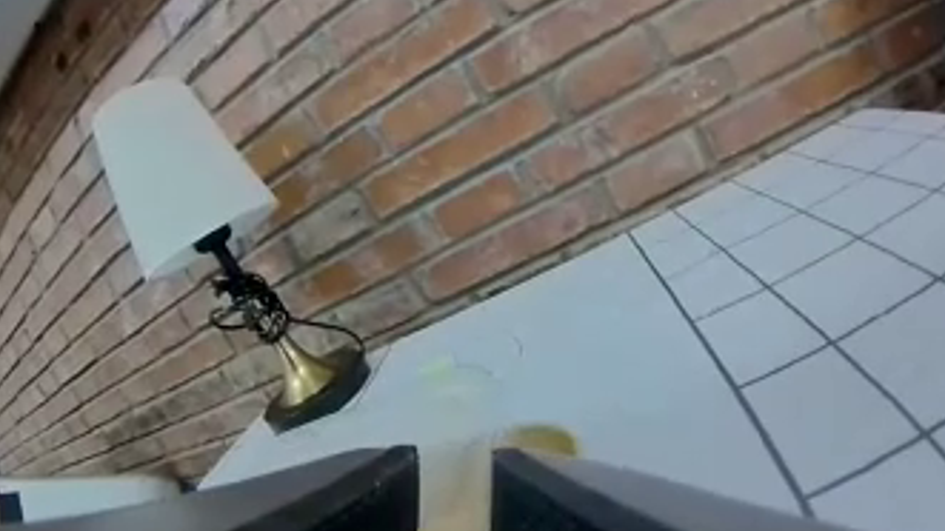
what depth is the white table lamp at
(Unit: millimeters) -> 361 mm
